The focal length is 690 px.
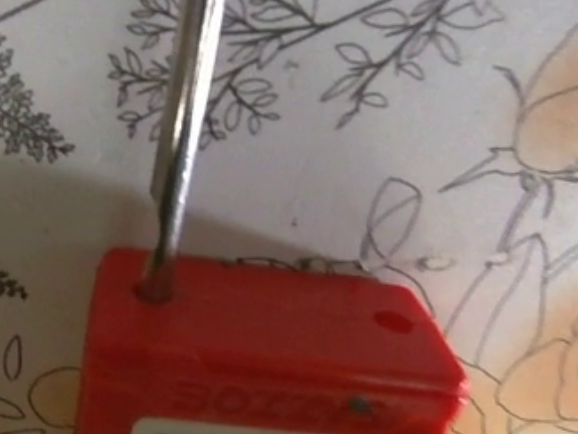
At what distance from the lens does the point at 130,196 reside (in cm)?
7.8

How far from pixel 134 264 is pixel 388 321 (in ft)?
0.096

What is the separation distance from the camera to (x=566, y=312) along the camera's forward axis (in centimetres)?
9.5

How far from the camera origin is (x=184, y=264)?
8.0 centimetres

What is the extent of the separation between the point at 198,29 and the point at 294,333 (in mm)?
33

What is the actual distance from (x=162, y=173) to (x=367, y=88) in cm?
2.4

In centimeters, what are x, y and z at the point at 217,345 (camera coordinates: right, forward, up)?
(-0.7, 6.7, -1.3)

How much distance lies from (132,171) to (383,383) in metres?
0.035

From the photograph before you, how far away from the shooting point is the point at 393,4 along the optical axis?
0.074 metres

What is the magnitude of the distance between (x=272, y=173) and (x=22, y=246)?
3.0 cm

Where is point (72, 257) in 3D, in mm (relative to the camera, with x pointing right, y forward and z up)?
(-26, 79, -5)

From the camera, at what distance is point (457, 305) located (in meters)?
0.091

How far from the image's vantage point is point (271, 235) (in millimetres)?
83

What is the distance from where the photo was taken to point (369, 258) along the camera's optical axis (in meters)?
0.086

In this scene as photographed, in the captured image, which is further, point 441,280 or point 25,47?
point 441,280

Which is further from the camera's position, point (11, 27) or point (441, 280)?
point (441, 280)

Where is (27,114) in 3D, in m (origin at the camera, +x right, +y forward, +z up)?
(-0.028, 0.072, 0.011)

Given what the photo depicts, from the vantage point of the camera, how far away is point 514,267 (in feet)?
0.296

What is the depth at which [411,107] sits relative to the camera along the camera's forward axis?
0.259ft
